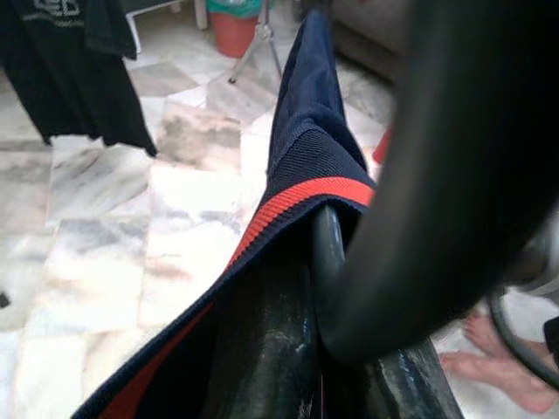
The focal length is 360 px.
Report the depth value at the spot at 93,120. (in inches) Format: JSON
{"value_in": 35.2}
Report the depth value at the spot at 241,192. (in inches) Format: JSON
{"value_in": 43.8}
Report the depth value at the spot at 349,366. (in inches) Format: JSON
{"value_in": 2.5}
Report the depth value at the spot at 26,177. (in inches) Format: JSON
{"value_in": 42.0}
Report the depth value at the spot at 166,170. (in inches) Format: JSON
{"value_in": 44.7}
Report the depth value at the spot at 360,250. (in inches) Format: JSON
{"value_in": 2.6}
The spot at 166,170 from the spot at 93,120, distance in inches? Format: JSON
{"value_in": 11.2}
So how far away from us is the spot at 409,188 in this picture in inches? Format: JSON
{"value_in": 2.2}
